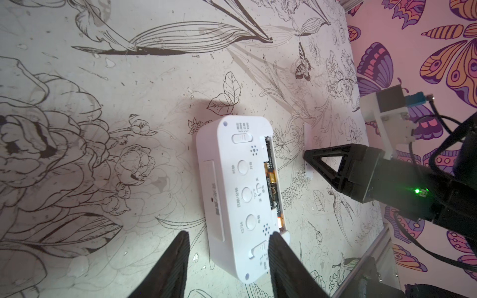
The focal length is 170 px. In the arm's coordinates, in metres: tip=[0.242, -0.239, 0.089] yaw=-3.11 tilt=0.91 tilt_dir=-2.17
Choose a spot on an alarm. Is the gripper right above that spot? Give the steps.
Alarm: pixel (240, 196)
Going straight down, the gripper lands at: (178, 219)
Gap right in the picture ≈ 0.035 m
Gap up in the picture ≈ 0.021 m
Picture right, in the arm's axes = (cos(yaw), sin(yaw)) = (cos(-3.11), sin(-3.11)) = (-1.000, -0.032)
Picture up, in the arm's axes = (-sin(yaw), cos(yaw)) = (0.032, -1.000)
Move = gap right × picture right + gap up × picture up = 0.035 × (-1.000, -0.032) + 0.021 × (0.032, -1.000) = (-0.034, -0.022) m
Target = tip + move = (0.242, -0.239) + (-0.034, -0.022) = (0.208, -0.261) m
Distance to move = √((-0.034)² + (-0.022)²) = 0.040 m
Lined up (within 0.02 m)? 0.040 ≥ 0.02, so no
